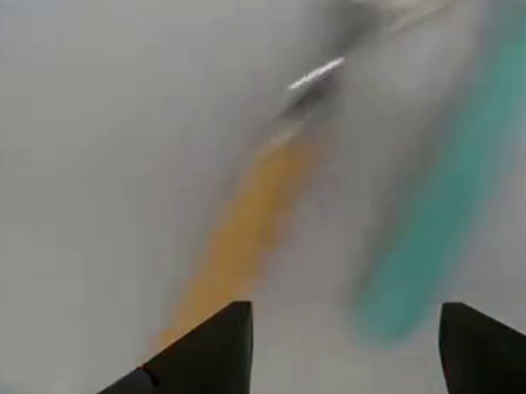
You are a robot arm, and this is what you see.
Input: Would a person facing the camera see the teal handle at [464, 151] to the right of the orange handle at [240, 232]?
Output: no
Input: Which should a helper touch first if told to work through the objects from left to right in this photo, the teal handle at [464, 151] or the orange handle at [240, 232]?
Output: the orange handle
